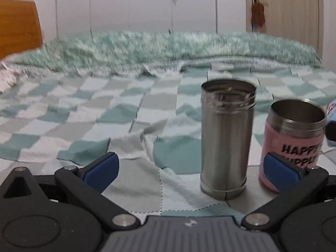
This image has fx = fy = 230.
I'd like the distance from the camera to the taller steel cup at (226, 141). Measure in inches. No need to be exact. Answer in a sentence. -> In this image, the depth of the taller steel cup at (226, 141) is roughly 10 in.
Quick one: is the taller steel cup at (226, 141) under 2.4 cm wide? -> no
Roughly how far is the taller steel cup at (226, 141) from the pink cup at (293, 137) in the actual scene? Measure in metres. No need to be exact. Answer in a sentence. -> The estimated distance from the pink cup at (293, 137) to the taller steel cup at (226, 141) is 0.08 m.
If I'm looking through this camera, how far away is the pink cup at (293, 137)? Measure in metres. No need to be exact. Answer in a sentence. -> The range from the camera to the pink cup at (293, 137) is 0.24 m.
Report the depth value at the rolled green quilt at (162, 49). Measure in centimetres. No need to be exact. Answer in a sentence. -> Measured from the camera, the rolled green quilt at (162, 49) is 112 cm away.
